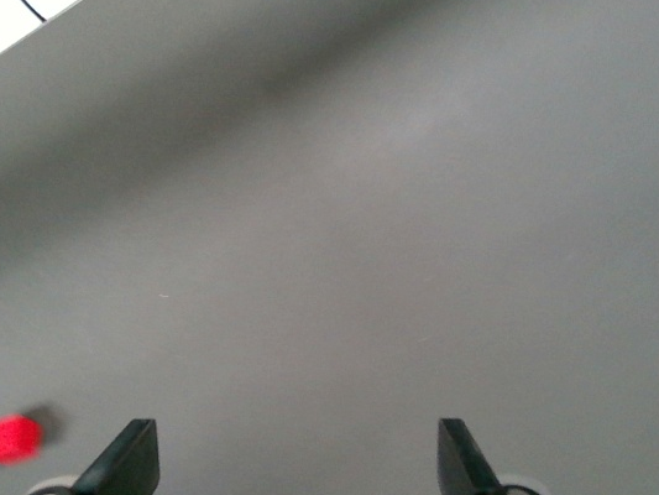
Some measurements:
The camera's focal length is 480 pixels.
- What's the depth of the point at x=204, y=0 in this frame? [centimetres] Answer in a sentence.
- From where the picture was taken, the point at x=204, y=0 is about 52.3cm away.
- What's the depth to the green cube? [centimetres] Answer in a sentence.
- I don't see a green cube.
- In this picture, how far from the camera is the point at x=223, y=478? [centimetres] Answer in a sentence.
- The camera sees the point at x=223, y=478 at a depth of 53.9cm.
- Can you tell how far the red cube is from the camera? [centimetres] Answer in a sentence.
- The camera is separated from the red cube by 49.1cm.
